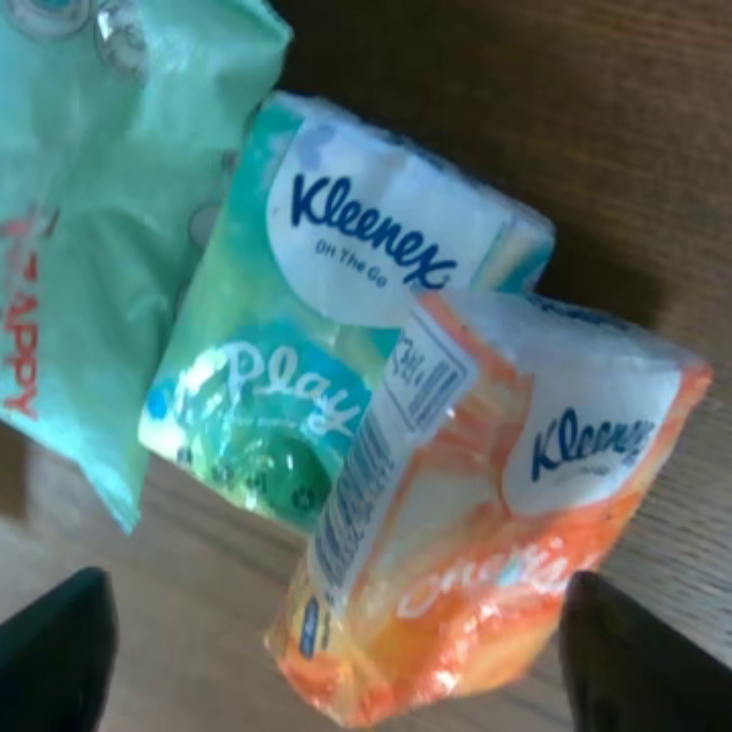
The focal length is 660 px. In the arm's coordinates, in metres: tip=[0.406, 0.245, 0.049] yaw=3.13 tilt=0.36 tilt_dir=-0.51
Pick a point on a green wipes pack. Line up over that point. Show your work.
Green wipes pack: at (360, 226)
Spot straight below the gripper: (338, 595)
Error right in the picture ≈ -0.004 m
Error up in the picture ≈ 0.052 m
Picture right, in the arm's axes = (cos(yaw), sin(yaw)) = (cos(3.13), sin(3.13)) = (-1.000, 0.012)
Picture up, in the arm's axes = (-sin(yaw), cos(yaw)) = (-0.012, -1.000)
Move = error right × picture right + error up × picture up = -0.004 × (-1.000, 0.012) + 0.052 × (-0.012, -1.000) = (0.003, -0.052) m
Target = tip + move = (0.406, 0.245) + (0.003, -0.052) = (0.409, 0.193) m
Distance to move = √(0.003² + (-0.052)²) = 0.052 m
Already lined up (within 0.02 m)? 0.052 ≥ 0.02, so no
